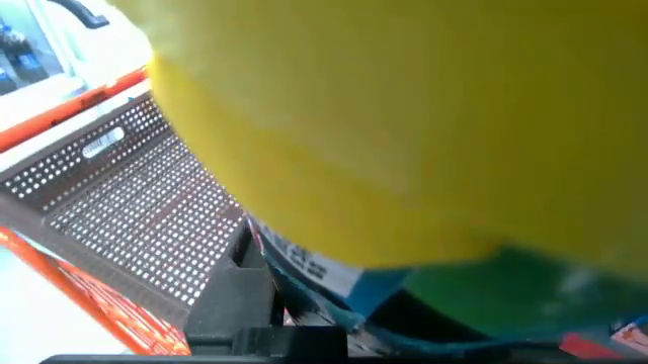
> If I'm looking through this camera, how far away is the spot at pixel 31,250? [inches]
16 in from the camera.
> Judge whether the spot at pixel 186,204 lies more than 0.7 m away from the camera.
no
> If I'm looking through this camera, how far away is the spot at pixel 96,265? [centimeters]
36 cm, roughly.
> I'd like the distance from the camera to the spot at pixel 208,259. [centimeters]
Roughly 43 cm from the viewpoint.
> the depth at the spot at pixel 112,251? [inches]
It's roughly 17 in from the lens.
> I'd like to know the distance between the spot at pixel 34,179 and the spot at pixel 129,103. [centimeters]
They're about 18 cm apart.
